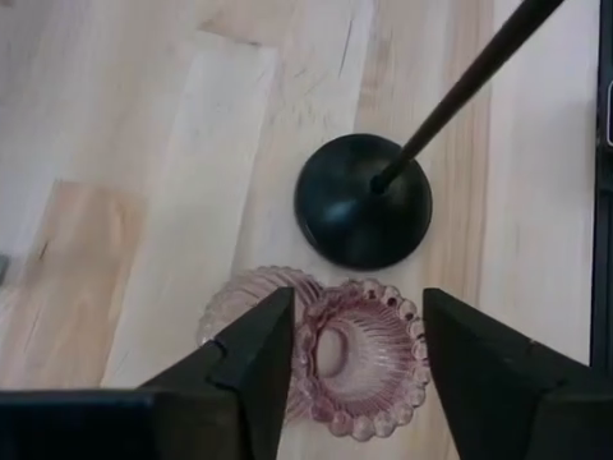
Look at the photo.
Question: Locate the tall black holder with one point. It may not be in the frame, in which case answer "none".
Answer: (365,217)

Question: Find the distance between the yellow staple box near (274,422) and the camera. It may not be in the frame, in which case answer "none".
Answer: none

